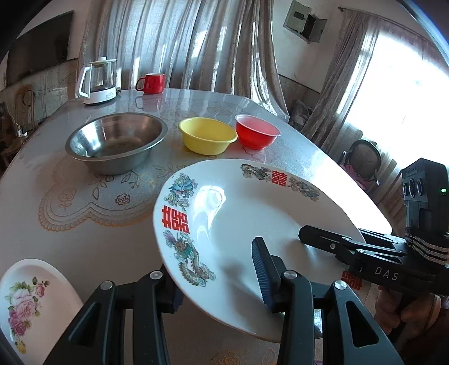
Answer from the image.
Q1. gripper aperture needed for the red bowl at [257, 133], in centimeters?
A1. ~9.3 cm

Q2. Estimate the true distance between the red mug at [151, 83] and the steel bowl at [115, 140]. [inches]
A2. ~18.2 in

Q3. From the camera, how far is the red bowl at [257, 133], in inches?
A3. ~13.6 in

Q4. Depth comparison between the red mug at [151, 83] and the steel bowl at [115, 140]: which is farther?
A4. the red mug

